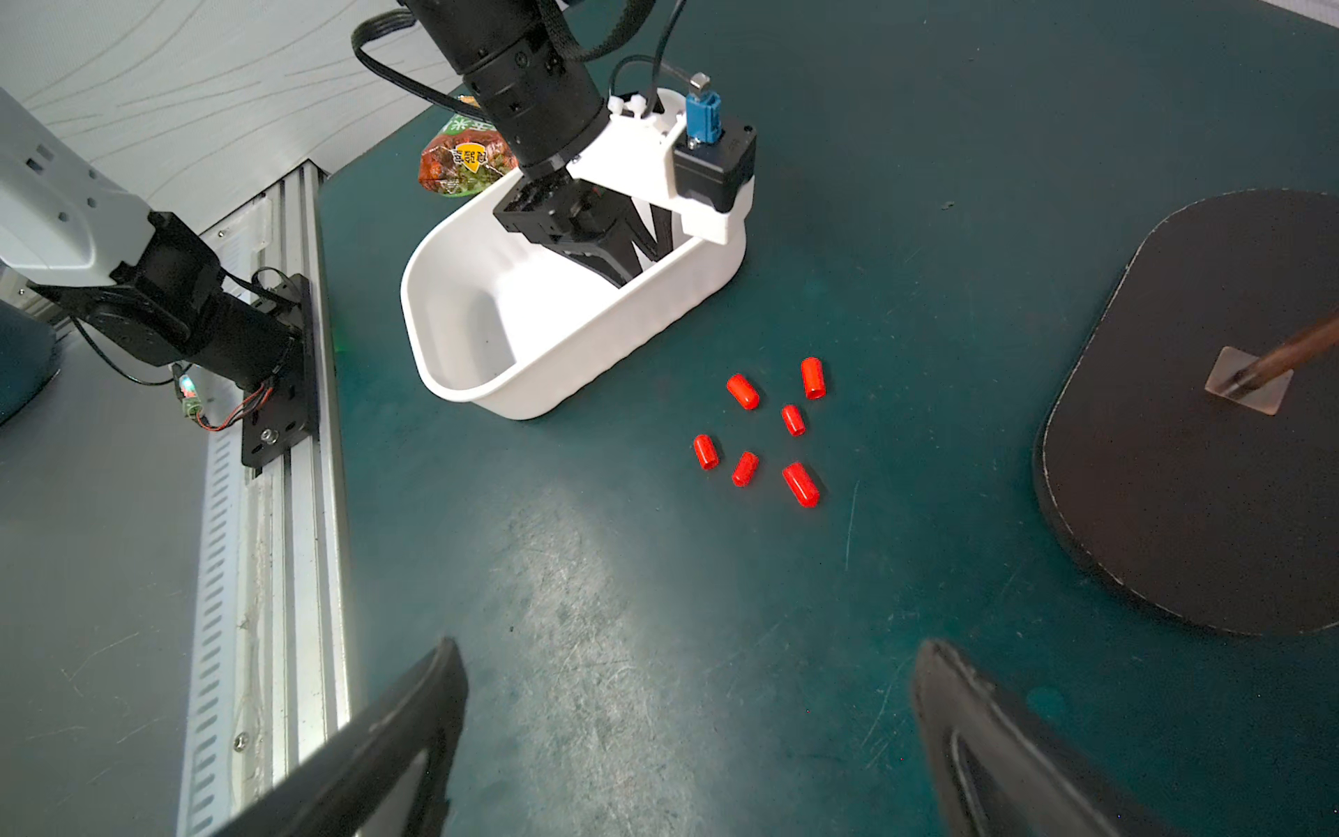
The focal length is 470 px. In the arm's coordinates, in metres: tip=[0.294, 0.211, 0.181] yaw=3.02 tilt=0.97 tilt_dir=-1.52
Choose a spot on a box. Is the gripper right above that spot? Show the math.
Box: pixel (508, 340)
Where the gripper would land: (764, 676)
Gap right in the image ≈ -0.193 m
Gap up in the image ≈ 0.231 m
Image right, in the arm's axes = (cos(yaw), sin(yaw)) = (cos(3.02), sin(3.02)) = (-0.993, 0.121)
Image up, in the arm's axes = (-sin(yaw), cos(yaw)) = (-0.121, -0.993)
Move = gap right * image right + gap up * image up = -0.193 * (-0.993, 0.121) + 0.231 * (-0.121, -0.993) = (0.164, -0.253) m
Target = tip + move = (0.294, 0.211) + (0.164, -0.253) = (0.458, -0.042) m
Distance to move = sqrt(0.164^2 + (-0.253)^2) = 0.302 m
Lined up (within 0.02 m)? 0.302 >= 0.02, so no
